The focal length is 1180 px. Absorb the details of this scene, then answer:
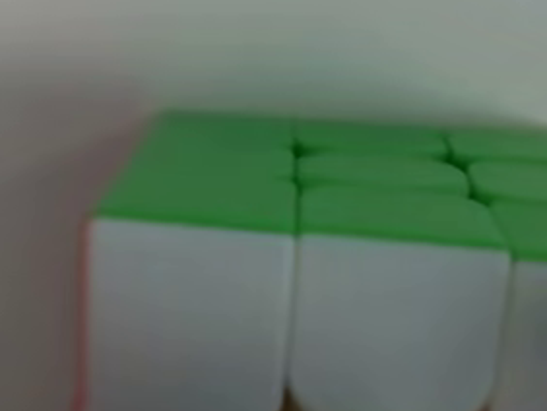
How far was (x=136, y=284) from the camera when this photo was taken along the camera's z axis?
0.339ft

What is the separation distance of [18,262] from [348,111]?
0.154ft

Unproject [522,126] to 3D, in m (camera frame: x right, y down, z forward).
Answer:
(0.031, -0.010, 0.148)

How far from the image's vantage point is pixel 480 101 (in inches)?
5.81

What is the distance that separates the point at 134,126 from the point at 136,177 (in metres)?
0.03

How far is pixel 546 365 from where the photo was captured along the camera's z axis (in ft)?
0.34

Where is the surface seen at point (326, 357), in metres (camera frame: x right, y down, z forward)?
(0.005, 0.014, 0.105)

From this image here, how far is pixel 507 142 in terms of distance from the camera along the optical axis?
0.14 meters

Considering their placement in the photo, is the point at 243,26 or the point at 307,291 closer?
the point at 307,291

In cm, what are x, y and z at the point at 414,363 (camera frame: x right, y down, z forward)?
(1.3, 1.4, 10.5)

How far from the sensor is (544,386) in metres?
0.10

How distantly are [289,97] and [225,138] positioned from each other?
15 millimetres

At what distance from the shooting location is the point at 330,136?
0.14m

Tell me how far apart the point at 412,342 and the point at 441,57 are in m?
0.05

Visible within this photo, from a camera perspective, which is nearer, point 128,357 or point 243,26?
point 128,357

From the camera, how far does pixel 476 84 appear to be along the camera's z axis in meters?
0.15

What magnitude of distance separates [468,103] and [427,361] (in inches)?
2.01

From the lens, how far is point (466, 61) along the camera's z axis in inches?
5.75

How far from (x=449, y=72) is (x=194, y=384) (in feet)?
0.20

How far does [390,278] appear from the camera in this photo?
0.339 feet
